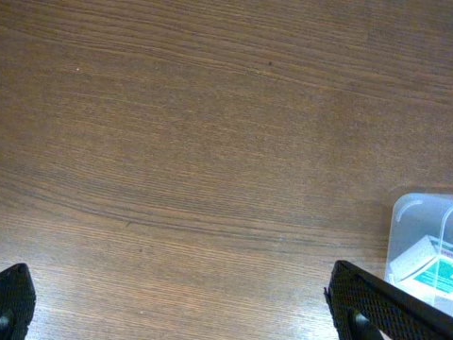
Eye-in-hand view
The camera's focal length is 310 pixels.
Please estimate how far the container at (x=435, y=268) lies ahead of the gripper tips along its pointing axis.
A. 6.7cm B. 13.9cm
B. 13.9cm
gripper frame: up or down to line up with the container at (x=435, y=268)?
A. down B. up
A. down
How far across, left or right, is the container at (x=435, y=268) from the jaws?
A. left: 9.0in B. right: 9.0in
B. right: 9.0in
